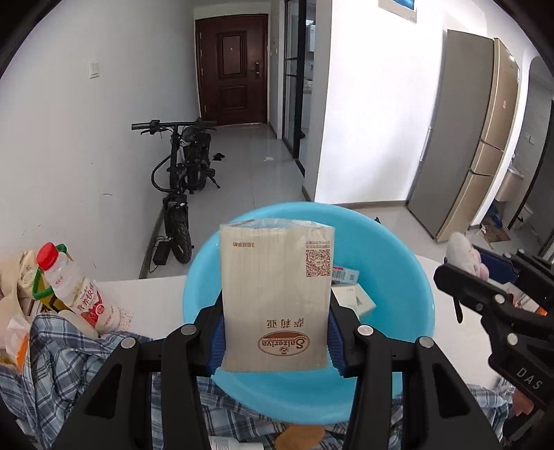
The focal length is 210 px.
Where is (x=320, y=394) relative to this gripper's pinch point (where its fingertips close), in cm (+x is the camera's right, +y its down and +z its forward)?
(4.9, 14.3, 5.2)

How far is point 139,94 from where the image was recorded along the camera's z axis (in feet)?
3.409

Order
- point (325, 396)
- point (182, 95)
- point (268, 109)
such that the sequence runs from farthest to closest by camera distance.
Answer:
point (268, 109) > point (182, 95) > point (325, 396)

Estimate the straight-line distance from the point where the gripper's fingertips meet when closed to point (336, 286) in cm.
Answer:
14.8

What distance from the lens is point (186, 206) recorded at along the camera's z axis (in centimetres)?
117.4

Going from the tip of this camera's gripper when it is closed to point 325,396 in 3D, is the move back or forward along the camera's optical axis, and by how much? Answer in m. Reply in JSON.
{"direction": "forward", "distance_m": 0.040}

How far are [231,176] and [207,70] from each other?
236.5 cm

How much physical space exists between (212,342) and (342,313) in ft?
0.188

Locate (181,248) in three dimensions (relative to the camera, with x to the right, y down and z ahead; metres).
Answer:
(-0.571, 0.086, 1.182)

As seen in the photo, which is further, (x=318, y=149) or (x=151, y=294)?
(x=318, y=149)

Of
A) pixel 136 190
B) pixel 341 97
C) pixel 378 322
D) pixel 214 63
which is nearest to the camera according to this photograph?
pixel 378 322

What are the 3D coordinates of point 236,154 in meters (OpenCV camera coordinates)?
(-0.514, -1.020, 2.545)

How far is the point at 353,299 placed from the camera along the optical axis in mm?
258

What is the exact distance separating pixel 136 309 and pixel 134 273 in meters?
0.991

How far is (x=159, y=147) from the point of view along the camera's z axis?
1.563m

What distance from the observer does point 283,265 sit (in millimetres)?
91

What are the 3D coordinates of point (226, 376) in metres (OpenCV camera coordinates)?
(-0.043, 0.123, 0.151)

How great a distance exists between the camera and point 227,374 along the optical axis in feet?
0.501

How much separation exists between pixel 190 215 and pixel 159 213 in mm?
281

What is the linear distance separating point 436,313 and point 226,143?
3.122 metres

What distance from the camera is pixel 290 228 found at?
0.094 metres

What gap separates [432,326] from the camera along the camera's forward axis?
0.178m

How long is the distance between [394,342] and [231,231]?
0.283 feet

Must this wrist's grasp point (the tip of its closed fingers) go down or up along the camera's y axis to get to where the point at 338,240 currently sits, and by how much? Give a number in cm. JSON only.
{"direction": "up", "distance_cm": 2.5}

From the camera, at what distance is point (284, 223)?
0.098 meters

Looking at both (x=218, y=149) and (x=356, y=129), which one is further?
(x=218, y=149)

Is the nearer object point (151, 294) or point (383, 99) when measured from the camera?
point (151, 294)
